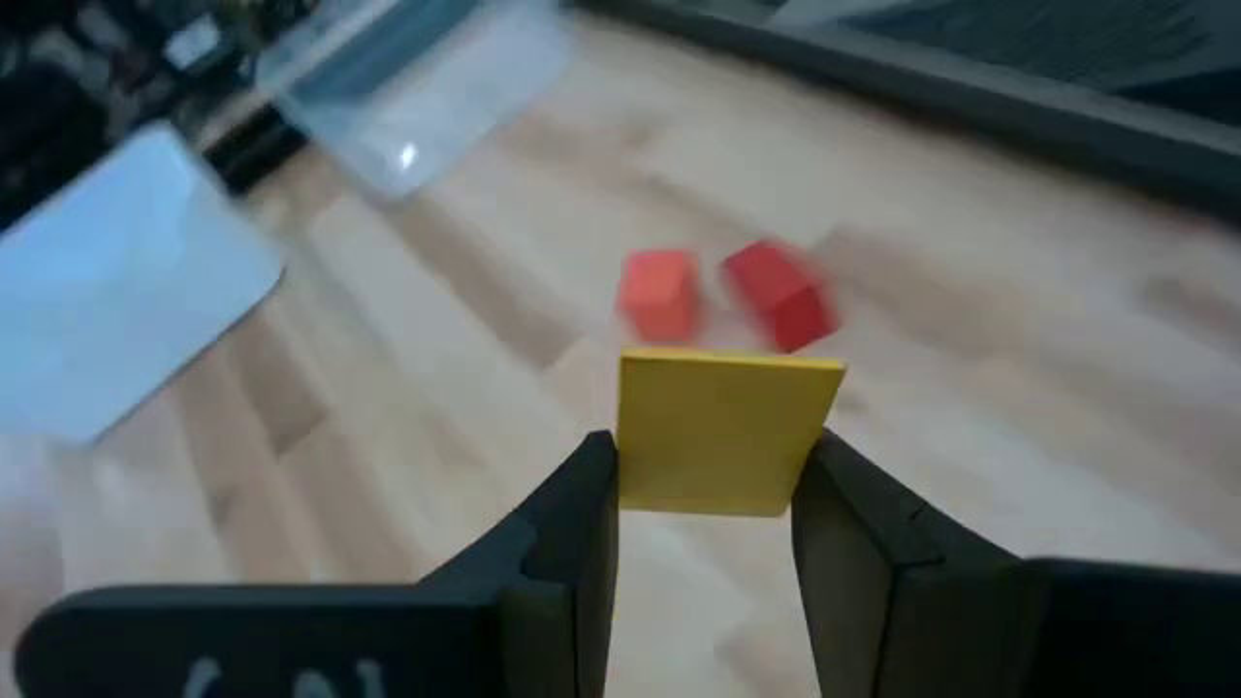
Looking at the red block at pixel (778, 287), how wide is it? ~31 mm.
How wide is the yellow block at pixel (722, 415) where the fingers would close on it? ~29 mm.
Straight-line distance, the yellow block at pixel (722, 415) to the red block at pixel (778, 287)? ~195 mm.
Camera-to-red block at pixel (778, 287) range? ~272 mm.
